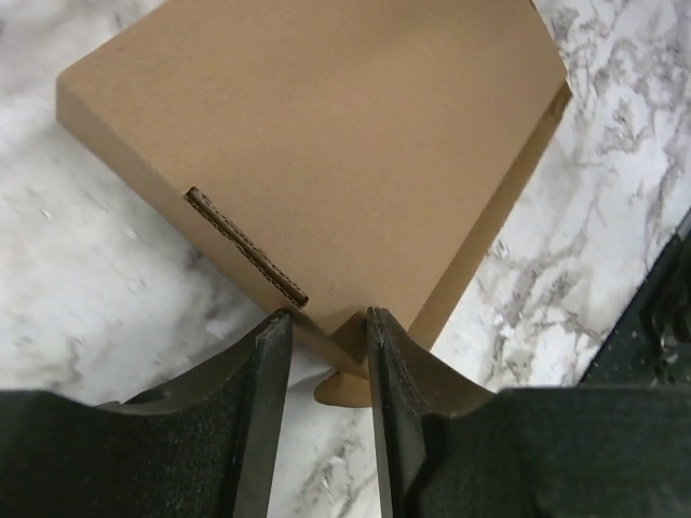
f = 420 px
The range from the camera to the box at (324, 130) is 14.5 centimeters.
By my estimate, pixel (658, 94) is 36.6 centimeters from the camera.
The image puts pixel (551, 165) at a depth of 27.2 centimeters.
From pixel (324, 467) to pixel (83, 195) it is 13.6 centimeters.
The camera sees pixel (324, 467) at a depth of 17.6 centimeters.
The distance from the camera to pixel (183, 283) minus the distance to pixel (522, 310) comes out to -10.3 centimeters.
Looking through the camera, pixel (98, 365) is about 13.3 centimeters away.
